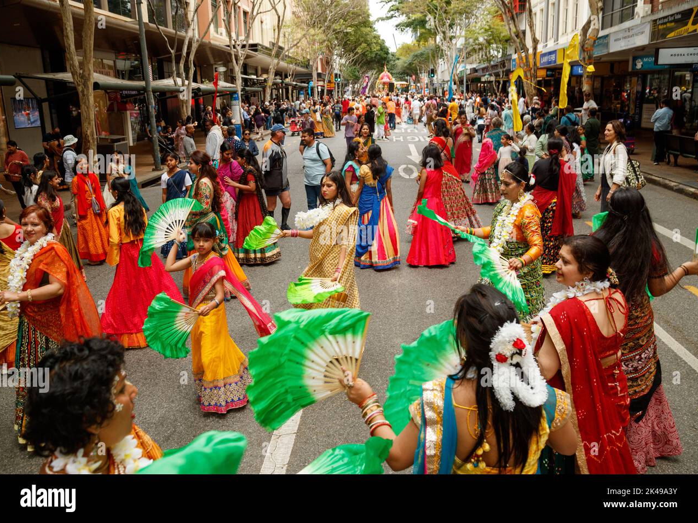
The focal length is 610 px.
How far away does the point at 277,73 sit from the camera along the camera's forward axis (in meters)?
64.4

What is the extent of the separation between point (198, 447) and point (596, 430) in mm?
2042

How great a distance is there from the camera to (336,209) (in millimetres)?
5301

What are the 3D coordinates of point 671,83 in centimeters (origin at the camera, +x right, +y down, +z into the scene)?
(1267, -698, 2394)

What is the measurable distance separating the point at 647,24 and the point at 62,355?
19153 millimetres

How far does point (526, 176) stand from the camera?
4.77m

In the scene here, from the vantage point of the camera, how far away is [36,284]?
4.19m

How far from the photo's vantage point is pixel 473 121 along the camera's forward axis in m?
26.2

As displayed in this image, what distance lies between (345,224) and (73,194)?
18.5 feet

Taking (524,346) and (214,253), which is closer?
(524,346)

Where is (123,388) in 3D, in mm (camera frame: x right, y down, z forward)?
(-788, 443, 2127)

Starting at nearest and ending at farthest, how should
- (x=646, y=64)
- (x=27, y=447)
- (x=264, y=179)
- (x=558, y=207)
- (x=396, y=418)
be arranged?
(x=396, y=418), (x=27, y=447), (x=558, y=207), (x=264, y=179), (x=646, y=64)

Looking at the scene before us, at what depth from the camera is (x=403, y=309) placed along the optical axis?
684 cm

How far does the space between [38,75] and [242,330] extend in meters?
12.7

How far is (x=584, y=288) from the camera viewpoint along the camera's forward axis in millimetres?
2991

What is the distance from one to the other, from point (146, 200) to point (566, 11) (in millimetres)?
26006

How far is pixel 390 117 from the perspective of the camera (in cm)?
3388

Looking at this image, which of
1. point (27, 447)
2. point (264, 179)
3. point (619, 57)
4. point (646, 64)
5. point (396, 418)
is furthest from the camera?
point (619, 57)

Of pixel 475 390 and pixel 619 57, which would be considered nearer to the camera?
pixel 475 390

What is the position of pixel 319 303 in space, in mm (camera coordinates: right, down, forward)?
(-241, 353, 5070)

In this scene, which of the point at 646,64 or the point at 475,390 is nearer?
the point at 475,390

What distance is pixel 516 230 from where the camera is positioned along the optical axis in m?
4.66

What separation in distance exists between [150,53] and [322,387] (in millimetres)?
31116
